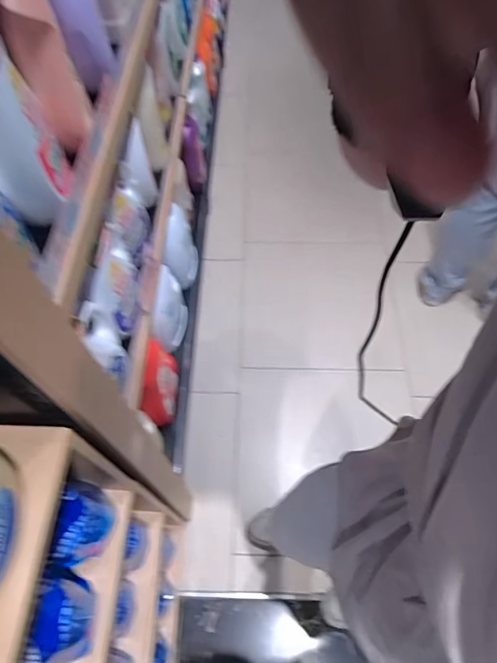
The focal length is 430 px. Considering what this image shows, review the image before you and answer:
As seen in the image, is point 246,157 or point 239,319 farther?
point 246,157

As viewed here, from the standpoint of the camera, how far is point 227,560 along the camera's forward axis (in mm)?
1179

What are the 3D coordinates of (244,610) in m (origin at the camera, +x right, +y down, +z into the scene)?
(-0.011, 0.732, 1.129)

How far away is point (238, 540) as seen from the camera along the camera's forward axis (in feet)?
3.962

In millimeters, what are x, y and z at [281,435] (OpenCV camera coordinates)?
(107, 341, 1408)

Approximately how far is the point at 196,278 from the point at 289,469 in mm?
722

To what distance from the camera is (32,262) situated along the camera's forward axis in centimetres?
54.2

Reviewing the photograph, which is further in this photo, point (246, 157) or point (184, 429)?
point (246, 157)

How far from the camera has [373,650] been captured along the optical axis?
416 millimetres

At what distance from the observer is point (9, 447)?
44.7 centimetres

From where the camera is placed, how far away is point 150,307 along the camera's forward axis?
99.5 cm

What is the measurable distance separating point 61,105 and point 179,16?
3.021ft

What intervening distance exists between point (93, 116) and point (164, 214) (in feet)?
2.028

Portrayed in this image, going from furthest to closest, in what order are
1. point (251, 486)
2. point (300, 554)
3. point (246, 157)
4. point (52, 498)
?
point (246, 157)
point (251, 486)
point (300, 554)
point (52, 498)

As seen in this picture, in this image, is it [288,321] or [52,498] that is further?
[288,321]

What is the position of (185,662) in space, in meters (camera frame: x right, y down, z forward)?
(-0.155, 0.815, 1.060)

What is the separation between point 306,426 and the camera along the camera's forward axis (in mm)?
1426

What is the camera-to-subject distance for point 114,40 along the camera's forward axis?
812 mm

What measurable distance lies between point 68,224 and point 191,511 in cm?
91.9

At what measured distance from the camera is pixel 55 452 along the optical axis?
443 mm

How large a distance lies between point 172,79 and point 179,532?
131.3 centimetres

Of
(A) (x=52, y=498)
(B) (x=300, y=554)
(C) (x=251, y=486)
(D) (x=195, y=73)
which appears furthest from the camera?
(D) (x=195, y=73)

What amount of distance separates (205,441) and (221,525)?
250mm
